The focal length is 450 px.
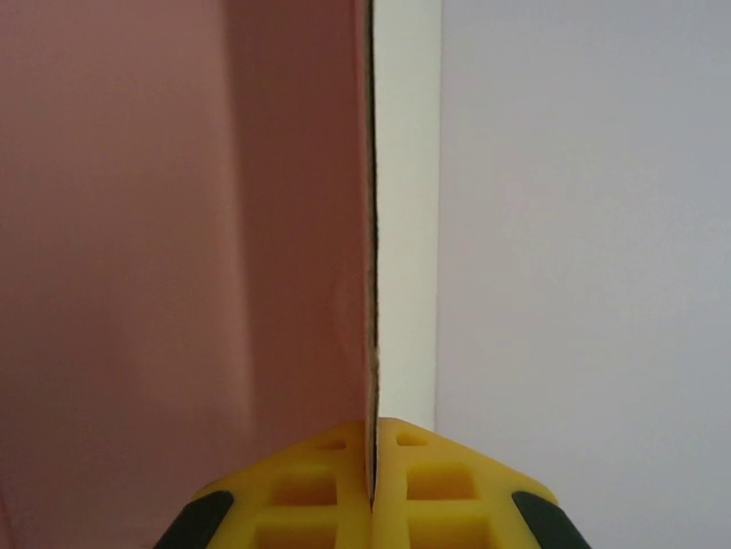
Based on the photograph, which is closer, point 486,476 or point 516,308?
point 486,476

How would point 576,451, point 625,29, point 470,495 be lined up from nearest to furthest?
point 470,495
point 625,29
point 576,451

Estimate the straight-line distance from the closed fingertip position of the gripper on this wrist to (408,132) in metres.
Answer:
0.366

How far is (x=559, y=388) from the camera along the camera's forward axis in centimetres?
50.9

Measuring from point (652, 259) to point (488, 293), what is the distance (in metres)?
0.170

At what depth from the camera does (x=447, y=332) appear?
0.554 m

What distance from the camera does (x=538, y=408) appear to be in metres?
0.522

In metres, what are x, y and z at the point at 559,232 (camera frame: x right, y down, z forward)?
(0.207, -0.044, 0.482)

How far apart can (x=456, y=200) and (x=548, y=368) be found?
8.70 inches

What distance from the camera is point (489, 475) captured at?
6.8 centimetres

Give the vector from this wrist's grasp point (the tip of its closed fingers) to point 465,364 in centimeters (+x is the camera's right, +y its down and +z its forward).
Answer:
(12.0, 7.6, 45.7)

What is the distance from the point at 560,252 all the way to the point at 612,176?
0.301ft

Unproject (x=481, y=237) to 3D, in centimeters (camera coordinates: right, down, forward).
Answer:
(13.2, -4.2, 51.8)

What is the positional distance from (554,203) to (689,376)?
224 millimetres

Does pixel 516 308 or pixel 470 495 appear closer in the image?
pixel 470 495

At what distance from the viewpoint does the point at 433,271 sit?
0.532 m

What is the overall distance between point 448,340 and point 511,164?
0.726 ft

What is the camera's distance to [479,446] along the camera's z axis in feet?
1.837

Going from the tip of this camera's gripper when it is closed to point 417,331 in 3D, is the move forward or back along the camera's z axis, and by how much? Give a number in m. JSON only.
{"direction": "forward", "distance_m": 0.387}

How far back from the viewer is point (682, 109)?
0.419 m

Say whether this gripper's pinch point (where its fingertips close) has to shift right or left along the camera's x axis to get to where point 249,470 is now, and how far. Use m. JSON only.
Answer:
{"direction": "left", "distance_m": 0.020}

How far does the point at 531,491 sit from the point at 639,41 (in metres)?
0.501

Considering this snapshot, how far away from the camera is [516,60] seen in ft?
1.544

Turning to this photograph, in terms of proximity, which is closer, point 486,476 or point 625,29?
point 486,476

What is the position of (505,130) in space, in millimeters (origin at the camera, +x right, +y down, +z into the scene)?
(151, -157, 488)

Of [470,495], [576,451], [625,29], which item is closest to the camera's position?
[470,495]

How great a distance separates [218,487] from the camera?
2.56 inches
